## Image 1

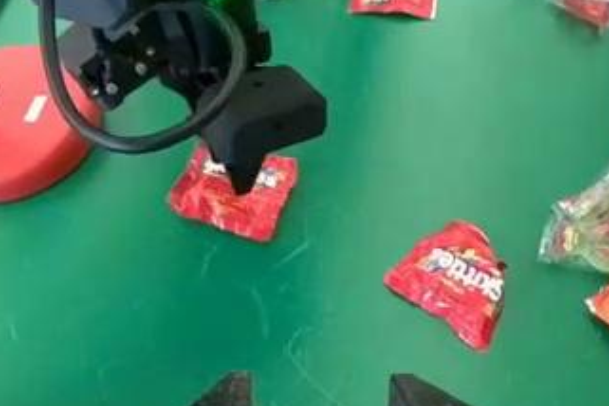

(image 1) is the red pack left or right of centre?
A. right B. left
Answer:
A.
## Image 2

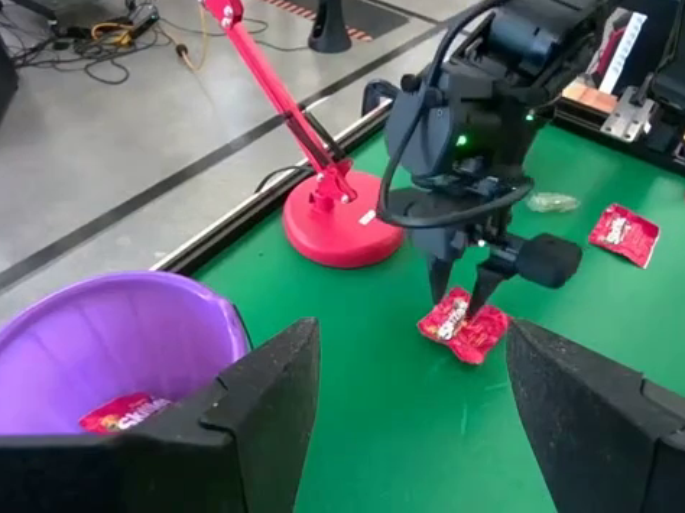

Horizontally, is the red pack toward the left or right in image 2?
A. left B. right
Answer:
A.
